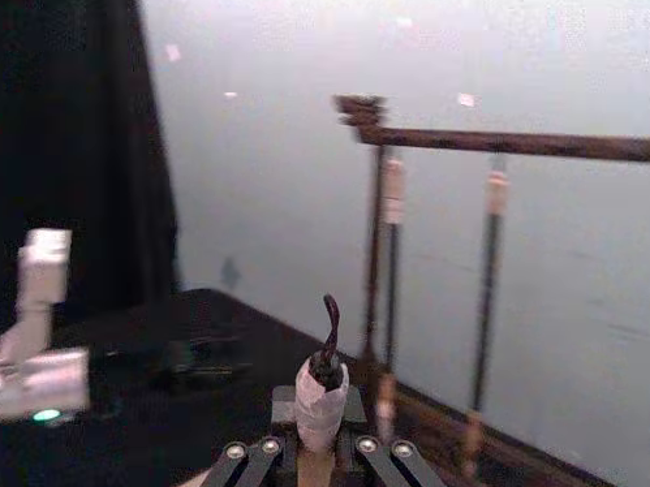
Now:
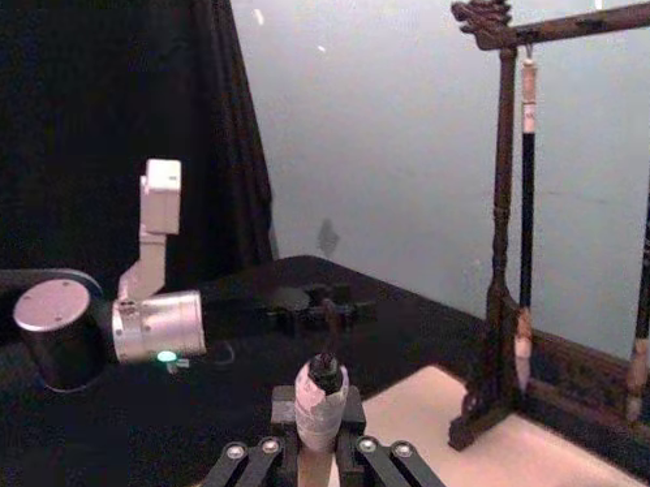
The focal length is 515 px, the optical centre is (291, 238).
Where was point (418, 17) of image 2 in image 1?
[319, 82]
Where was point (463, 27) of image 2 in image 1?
[344, 119]
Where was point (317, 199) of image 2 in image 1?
[221, 236]
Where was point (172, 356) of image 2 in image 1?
[54, 413]
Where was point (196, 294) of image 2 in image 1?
[83, 351]
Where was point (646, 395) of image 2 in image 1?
[481, 459]
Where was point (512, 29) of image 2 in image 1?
[381, 130]
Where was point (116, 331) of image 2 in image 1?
out of view
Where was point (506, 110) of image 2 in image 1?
[375, 197]
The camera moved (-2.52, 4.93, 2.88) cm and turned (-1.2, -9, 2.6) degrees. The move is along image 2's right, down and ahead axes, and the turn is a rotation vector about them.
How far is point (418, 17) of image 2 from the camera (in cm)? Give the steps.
In image 1: (319, 82)
Lens distortion: small
Corrected for the turn = (319, 82) rotated by (1.2, 9, -2.6) degrees = (394, 64)
Disparity in y = 64 - 17 = 47 px
Pixels from centre = 64 - 238 = -174 px
Depth = (focal length * move down - pixels from centre * move ahead) / disparity = (515 * 4.93 - (-174) * 2.88) / 47 = (2538.95 - (-501.12)) / 47 = 3040.07 / 47 = 64.7 cm
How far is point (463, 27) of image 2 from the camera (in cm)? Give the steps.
In image 1: (344, 119)
Lens distortion: small
Corrected for the turn = (344, 119) rotated by (1.2, 9, -2.6) degrees = (422, 100)
Disparity in y = 100 - 27 = 73 px
Pixels from centre = 100 - 238 = -138 px
Depth = (focal length * move down - pixels from centre * move ahead) / disparity = (515 * 4.93 - (-138) * 2.88) / 73 = (2538.95 - (-397.44)) / 73 = 2936.39 / 73 = 40.2 cm
